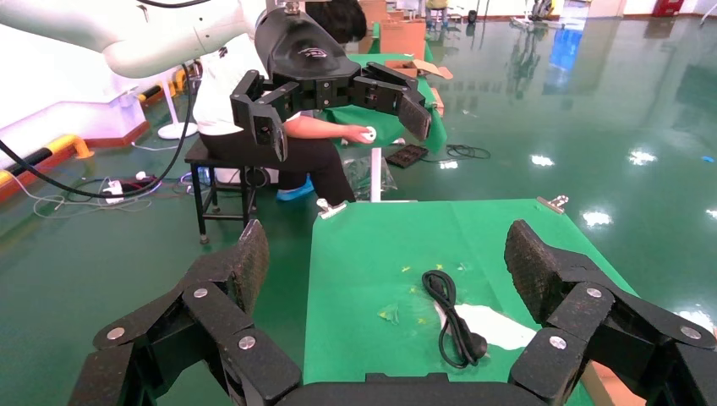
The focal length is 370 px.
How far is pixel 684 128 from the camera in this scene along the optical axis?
287.3 centimetres

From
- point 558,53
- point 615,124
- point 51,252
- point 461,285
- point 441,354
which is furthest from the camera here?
point 558,53

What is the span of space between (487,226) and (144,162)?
8.267ft

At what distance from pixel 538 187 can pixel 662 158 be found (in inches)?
39.77

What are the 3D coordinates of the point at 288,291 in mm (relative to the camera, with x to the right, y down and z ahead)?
(-321, 374, 1638)

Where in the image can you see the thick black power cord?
[453,317]

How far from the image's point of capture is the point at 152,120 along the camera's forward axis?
320.6 cm

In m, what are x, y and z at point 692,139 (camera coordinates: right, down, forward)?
(2.452, -0.504, 2.705)

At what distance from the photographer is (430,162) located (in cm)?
252.4

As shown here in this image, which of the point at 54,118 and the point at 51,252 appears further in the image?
the point at 54,118

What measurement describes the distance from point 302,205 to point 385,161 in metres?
0.729

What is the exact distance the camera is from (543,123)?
2.991m

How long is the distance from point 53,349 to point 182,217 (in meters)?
0.847

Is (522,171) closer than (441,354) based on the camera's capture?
No

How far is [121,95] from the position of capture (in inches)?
106.47

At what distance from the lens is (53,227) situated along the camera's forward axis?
1980 millimetres

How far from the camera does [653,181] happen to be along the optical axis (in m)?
2.251

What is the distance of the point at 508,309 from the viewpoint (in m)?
0.644
